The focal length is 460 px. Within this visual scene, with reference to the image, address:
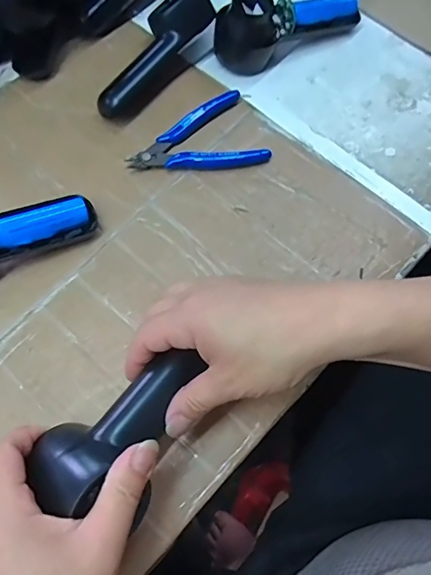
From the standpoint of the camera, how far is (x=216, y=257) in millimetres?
386

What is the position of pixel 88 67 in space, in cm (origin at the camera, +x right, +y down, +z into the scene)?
(-12.4, -21.3, 45.9)

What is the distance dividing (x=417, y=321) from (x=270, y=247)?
0.162 metres

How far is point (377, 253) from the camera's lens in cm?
38.5

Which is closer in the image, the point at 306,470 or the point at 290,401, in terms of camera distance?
the point at 290,401

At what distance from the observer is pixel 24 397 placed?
1.111 ft

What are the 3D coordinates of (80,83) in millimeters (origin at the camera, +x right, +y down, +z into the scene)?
(-129, -196, 452)

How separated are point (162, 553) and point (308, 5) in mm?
484

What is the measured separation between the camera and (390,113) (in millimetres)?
445

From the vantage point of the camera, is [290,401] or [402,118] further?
[402,118]

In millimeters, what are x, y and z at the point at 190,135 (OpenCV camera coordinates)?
(-23, -139, 430)

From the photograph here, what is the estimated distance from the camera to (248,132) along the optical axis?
0.435 m

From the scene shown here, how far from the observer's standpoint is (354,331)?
250mm

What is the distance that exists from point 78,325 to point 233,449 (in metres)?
0.153

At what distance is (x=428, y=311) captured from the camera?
251 millimetres

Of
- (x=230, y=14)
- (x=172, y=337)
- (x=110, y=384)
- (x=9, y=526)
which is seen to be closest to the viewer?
(x=9, y=526)

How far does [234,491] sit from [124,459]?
813 mm

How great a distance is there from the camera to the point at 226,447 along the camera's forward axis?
0.329 metres

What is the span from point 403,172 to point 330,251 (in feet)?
0.357

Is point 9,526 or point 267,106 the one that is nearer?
point 9,526

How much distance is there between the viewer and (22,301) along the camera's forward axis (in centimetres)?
36.9

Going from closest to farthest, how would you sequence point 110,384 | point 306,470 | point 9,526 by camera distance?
1. point 9,526
2. point 110,384
3. point 306,470

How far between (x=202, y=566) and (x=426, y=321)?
0.375m
